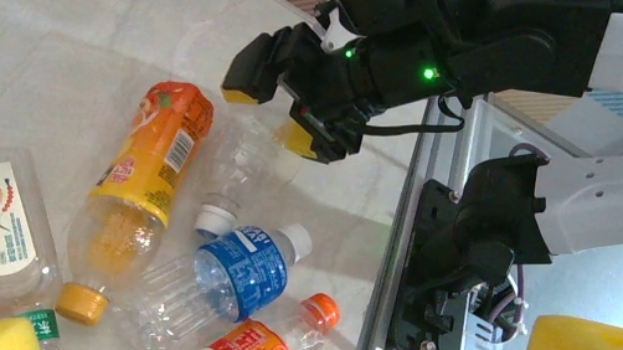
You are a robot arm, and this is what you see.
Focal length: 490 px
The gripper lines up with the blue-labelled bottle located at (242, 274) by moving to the left.
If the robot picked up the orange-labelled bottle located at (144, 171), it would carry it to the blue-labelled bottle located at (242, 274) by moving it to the right in the frame.
